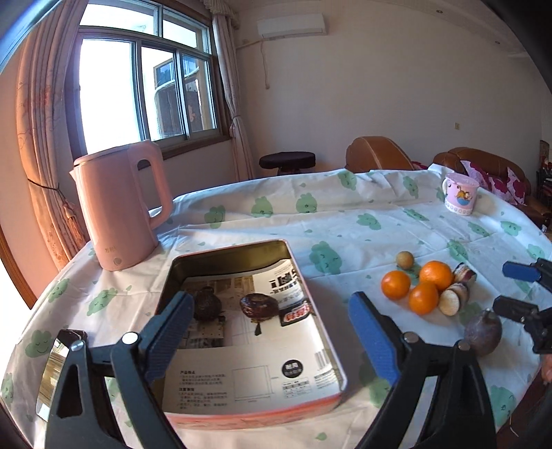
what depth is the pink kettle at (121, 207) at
about 29.1 centimetres

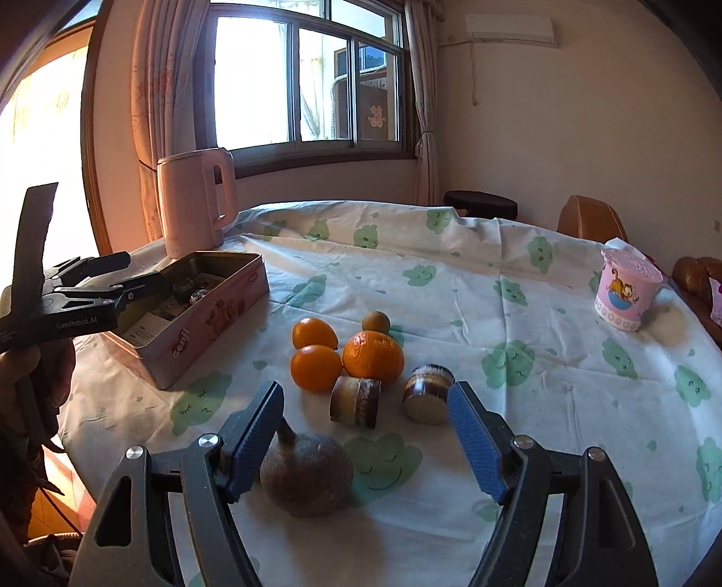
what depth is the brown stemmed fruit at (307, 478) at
about 10.9 centimetres

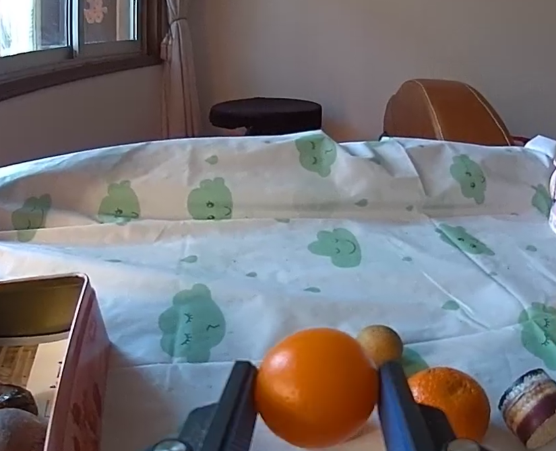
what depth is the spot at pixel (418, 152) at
about 44.6 centimetres

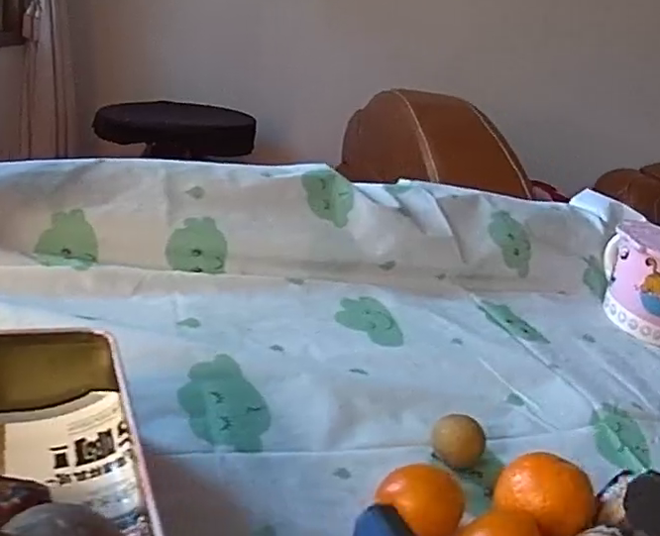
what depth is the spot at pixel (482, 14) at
about 240.5 centimetres

